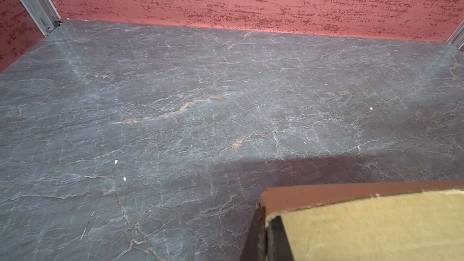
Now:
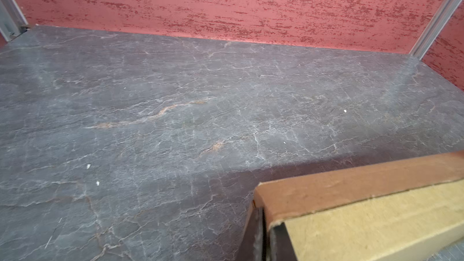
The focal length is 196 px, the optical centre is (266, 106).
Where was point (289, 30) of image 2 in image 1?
[312, 18]
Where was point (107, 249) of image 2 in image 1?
[133, 244]
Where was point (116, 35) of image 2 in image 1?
[139, 28]
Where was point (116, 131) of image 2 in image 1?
[140, 127]
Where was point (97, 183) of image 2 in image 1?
[124, 178]
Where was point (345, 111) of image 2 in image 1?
[371, 108]
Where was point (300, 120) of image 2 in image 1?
[321, 118]
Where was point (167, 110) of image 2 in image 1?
[187, 106]
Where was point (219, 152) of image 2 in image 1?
[238, 151]
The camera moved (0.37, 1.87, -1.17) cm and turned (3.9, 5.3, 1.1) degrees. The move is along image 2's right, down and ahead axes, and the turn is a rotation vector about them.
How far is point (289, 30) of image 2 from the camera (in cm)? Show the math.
In image 1: (312, 18)
Lens distortion: small, but non-square pixels can throw off triangulation
Depth: about 60.8 cm
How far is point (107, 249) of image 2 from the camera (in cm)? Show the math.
In image 1: (133, 244)
Lens distortion: small, but non-square pixels can throw off triangulation
Depth: about 19.0 cm
